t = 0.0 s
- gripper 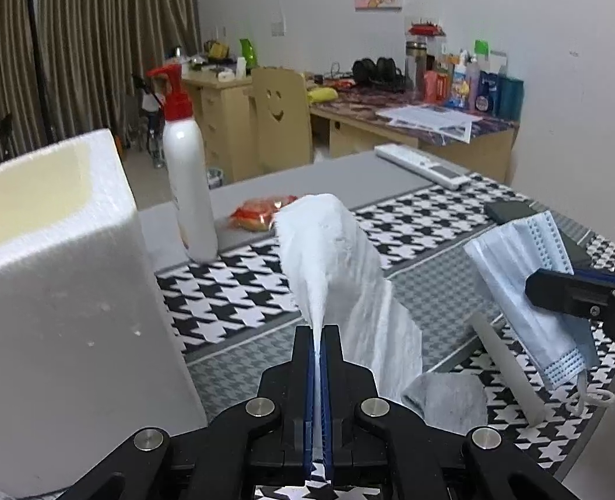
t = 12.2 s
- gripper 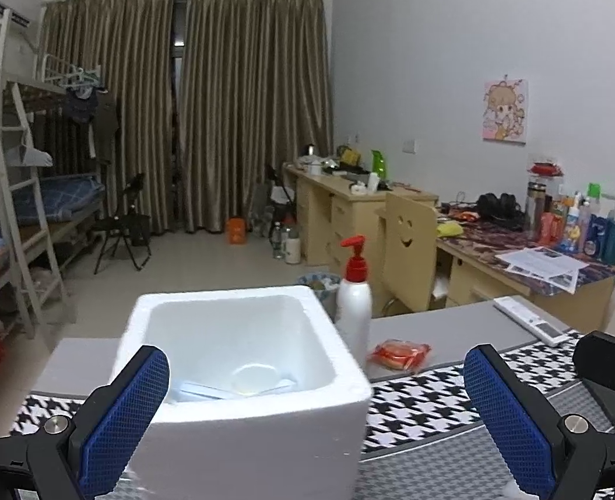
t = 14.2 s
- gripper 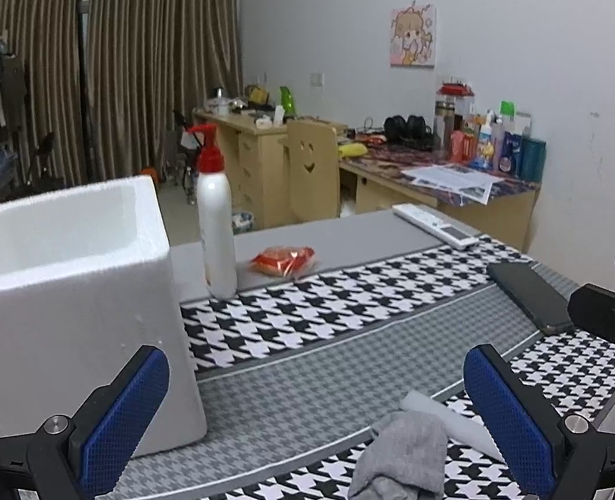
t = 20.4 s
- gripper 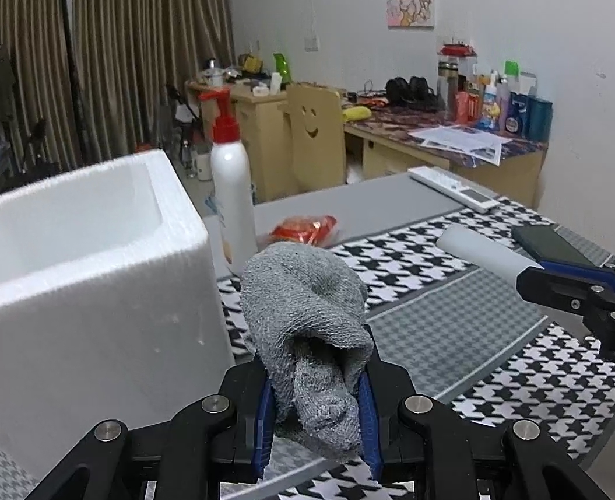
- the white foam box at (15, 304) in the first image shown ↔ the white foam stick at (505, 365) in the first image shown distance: 28.5cm
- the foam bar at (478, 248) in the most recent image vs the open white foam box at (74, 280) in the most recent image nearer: The open white foam box
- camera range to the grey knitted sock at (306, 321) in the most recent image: 9.0cm
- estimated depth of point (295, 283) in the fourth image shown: 10.2cm
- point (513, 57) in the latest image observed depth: 99.9cm
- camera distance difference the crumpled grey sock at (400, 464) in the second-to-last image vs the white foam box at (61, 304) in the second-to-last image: 3.8cm
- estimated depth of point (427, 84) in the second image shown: 201.5cm
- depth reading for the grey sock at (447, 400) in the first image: 21.0cm
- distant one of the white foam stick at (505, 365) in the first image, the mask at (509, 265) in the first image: The white foam stick
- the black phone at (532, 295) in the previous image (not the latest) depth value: 40.5cm
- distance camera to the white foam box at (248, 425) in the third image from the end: 19.3cm
